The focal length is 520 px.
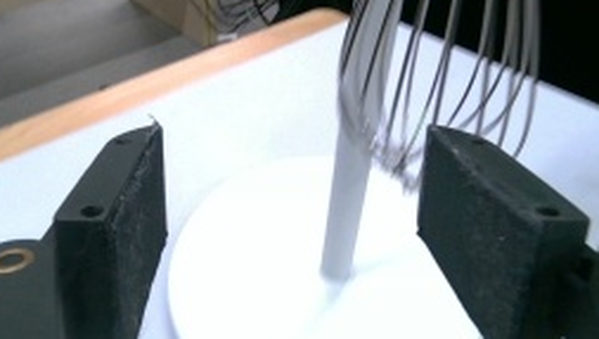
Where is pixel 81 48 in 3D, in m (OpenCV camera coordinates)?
(-0.781, -0.432, 1.741)

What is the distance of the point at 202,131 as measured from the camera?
44.1 cm

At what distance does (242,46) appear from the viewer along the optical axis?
0.594 m

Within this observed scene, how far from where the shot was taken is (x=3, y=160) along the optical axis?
0.418 meters

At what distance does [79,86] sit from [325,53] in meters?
1.262

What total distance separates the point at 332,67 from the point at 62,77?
1.360 metres

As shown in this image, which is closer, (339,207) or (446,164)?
(446,164)

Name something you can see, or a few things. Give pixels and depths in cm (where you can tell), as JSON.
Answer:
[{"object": "whisk wires", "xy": [448, 3]}, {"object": "pole", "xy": [349, 207], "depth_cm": 28.5}]

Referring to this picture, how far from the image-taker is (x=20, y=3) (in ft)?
4.194

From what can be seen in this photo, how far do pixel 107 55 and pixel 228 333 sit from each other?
1625 mm

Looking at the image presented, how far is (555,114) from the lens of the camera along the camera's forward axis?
48.4 cm

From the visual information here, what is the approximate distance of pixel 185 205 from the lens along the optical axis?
0.375 metres

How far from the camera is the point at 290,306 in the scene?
1.023 feet

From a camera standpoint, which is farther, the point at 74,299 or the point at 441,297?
the point at 441,297

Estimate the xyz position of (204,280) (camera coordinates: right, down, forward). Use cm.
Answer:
(-6.0, 6.9, 31.9)

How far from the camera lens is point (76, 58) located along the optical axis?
5.561 feet

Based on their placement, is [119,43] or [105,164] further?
[119,43]

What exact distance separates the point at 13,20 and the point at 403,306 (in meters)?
2.080
